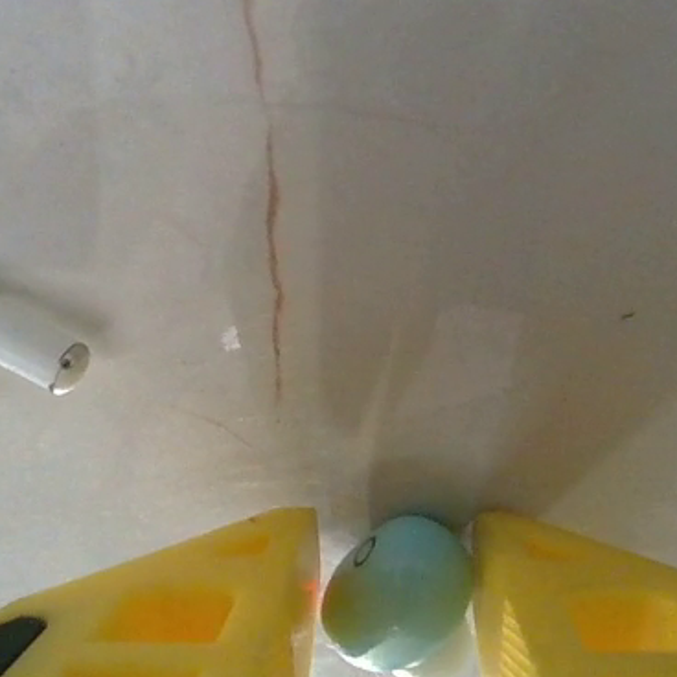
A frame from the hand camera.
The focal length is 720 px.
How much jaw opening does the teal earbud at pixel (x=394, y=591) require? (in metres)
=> That'd be about 0.019 m.
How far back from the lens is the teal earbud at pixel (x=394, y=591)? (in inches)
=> I'd estimate 3.2 in.
